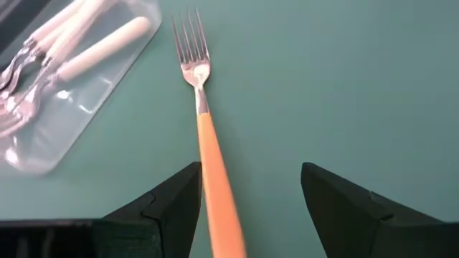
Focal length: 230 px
Prompt: Check whether the light orange handle located at 214,172 lies right of the TCP.
[A] Yes [B] No
Response: B

Prompt: How much up-down offset separates the light orange handle located at 214,172 from the TCP's approach line in the tool frame?
[A] 21 mm up [B] 21 mm down
Response: B

Prompt: if the hand moves 20 mm straight ahead, does it still fall short of the light orange handle located at 214,172
[A] Yes [B] No
Response: A

